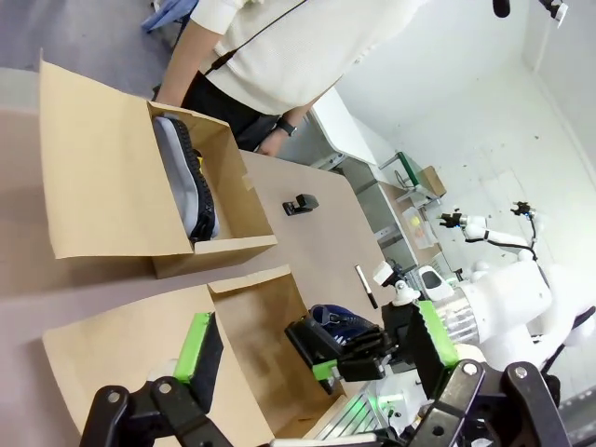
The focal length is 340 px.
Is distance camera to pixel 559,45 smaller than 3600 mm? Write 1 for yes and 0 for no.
1

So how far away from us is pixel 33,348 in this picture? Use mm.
About 256 mm from the camera.

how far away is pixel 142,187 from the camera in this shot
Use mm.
Depth: 355 mm.

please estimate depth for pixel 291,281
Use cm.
Close to 54 cm.

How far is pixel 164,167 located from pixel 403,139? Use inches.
It's about 136 in.

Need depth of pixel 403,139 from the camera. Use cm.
347 cm or so.

